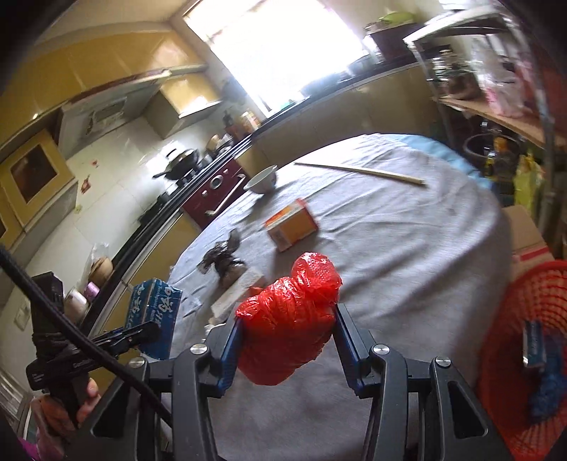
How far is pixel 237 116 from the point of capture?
1895mm

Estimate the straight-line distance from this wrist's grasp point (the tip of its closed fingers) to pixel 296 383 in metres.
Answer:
0.116

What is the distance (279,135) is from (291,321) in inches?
65.52

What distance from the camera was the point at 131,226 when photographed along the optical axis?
115.6 cm

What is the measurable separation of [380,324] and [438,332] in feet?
0.192

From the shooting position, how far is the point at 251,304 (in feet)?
0.351

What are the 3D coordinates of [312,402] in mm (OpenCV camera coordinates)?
(24, 141, 167)

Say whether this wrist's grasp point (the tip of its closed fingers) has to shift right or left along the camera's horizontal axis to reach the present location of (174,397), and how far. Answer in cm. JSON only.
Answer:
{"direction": "left", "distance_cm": 3.5}

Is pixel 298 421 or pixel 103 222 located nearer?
pixel 298 421

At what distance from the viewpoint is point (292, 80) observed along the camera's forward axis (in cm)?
162.7

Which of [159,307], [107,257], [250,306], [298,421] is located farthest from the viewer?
[107,257]

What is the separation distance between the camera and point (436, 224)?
0.220 m

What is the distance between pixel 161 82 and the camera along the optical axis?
3.373ft

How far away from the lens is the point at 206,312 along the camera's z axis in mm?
385

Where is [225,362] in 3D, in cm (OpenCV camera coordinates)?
(-2.3, 4.3, 7.3)

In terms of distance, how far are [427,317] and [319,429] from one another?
0.138 meters

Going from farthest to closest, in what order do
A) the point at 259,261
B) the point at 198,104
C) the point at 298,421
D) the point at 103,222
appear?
the point at 198,104
the point at 103,222
the point at 259,261
the point at 298,421

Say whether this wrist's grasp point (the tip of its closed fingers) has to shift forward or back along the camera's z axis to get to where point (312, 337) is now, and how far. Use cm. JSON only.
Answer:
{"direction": "back", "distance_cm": 3.3}

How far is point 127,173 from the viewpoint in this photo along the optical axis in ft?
3.818

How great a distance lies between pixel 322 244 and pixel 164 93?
176.4 centimetres

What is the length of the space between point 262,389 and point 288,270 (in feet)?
0.593

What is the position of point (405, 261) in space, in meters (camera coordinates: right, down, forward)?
(0.132, 0.012, 0.218)

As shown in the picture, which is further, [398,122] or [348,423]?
[398,122]

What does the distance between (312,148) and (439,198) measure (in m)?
1.426

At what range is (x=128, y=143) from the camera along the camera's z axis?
46.52 inches

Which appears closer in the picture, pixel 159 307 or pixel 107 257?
pixel 159 307

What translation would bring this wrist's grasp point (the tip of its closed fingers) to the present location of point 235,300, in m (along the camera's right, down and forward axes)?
(-0.080, 0.040, 0.196)
